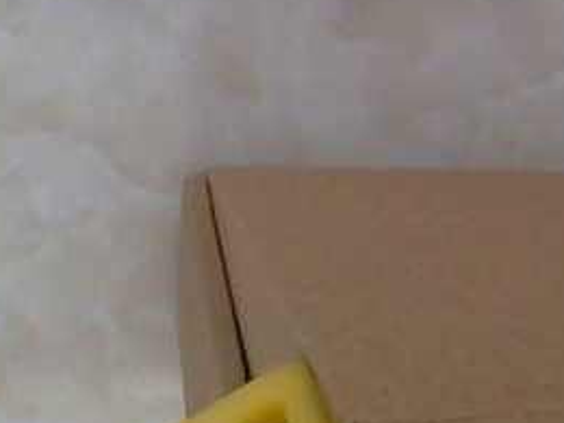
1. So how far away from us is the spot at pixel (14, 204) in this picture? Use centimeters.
Around 23.1cm
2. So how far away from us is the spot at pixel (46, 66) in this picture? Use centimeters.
Around 23.4cm
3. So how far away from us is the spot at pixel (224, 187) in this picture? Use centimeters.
Around 20.6cm
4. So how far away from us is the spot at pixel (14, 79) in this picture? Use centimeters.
Around 23.2cm
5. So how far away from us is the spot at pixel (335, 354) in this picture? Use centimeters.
Around 9.5cm
